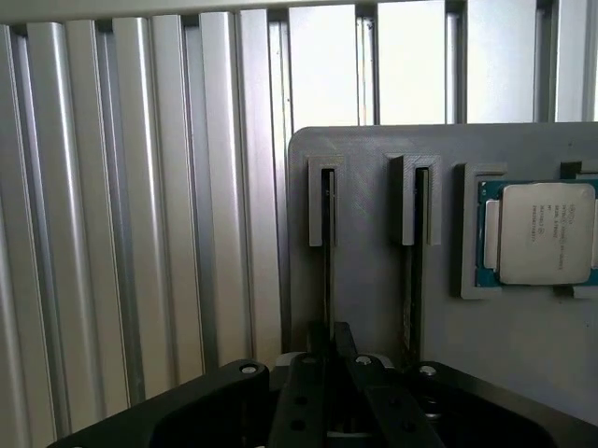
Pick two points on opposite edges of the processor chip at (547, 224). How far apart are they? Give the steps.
Real span ~ 4.1 cm
Opposite edges: (545, 283), (549, 183)
Span in pixels = sqrt((549 - 545)**2 + (283 - 183)**2) = 100 px
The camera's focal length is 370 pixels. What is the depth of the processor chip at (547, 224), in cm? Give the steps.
Distance = focal length * real span / span in pixels = 370 * 4.1 / 100 = 15.2 cm
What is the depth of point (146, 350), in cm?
18.1
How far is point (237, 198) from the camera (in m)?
0.173
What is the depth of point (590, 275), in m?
0.151
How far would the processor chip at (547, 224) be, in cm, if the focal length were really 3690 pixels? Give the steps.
Distance = focal length * real span / span in pixels = 3690 * 4.1 / 100 = 151.3 cm
